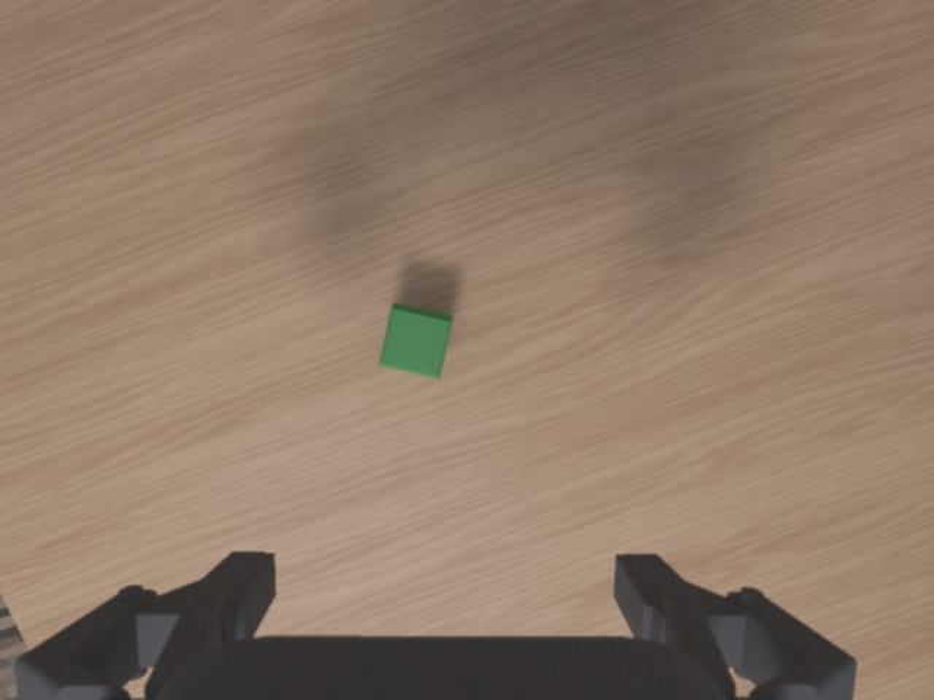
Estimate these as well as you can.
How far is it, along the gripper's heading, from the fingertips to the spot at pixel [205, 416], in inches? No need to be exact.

4 in

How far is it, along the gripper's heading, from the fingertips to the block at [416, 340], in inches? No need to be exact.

3 in

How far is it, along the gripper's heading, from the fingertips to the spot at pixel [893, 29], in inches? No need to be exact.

4 in

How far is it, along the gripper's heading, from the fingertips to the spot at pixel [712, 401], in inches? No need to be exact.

4 in

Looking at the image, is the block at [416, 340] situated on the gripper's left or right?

Left

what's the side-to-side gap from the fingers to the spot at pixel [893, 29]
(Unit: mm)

Right 173 mm

